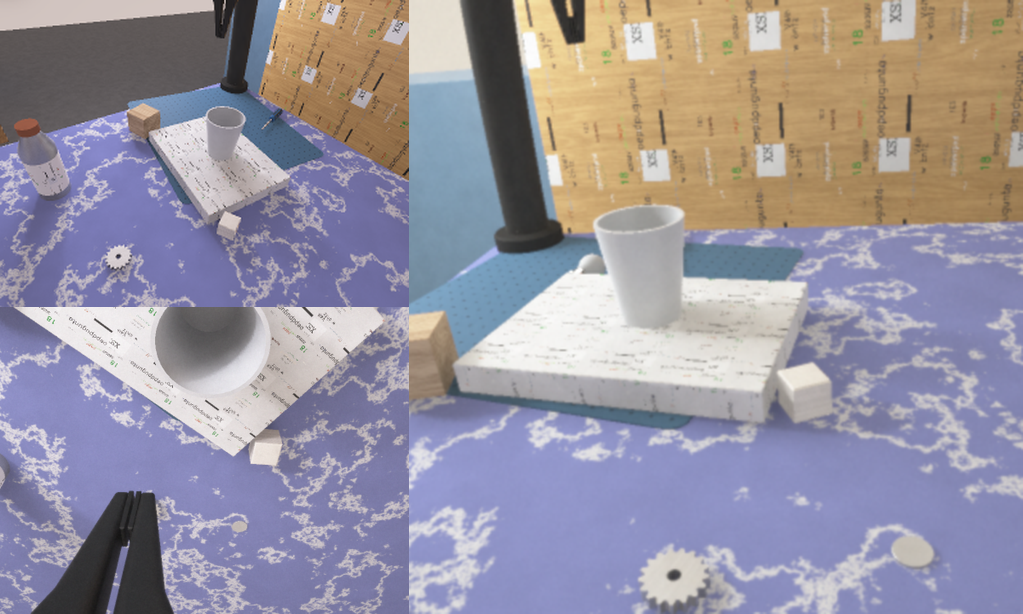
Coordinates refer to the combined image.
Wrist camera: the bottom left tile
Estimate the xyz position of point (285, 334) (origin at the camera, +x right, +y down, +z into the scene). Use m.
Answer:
(0.070, -0.108, 0.331)

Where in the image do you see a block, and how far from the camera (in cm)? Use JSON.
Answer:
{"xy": [266, 448], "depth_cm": 40.8}

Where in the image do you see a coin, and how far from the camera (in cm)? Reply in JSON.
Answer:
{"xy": [239, 526], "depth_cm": 52.7}

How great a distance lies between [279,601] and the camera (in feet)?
2.132

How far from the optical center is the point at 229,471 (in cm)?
46.6

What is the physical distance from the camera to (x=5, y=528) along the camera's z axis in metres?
0.528

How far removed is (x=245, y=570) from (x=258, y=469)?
0.672 ft

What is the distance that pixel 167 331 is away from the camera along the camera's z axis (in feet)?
0.899

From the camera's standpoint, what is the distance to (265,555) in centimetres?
57.0

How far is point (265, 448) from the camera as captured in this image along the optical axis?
40.9 cm

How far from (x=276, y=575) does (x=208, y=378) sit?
0.418m

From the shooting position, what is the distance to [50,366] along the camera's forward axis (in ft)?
1.250

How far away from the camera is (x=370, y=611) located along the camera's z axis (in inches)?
26.55

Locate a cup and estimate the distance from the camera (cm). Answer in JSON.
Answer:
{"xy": [210, 348], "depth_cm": 30.8}

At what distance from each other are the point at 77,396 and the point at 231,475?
0.640 ft

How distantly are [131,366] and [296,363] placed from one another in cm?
14.8

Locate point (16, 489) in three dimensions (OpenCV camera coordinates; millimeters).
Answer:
(-230, 35, 483)
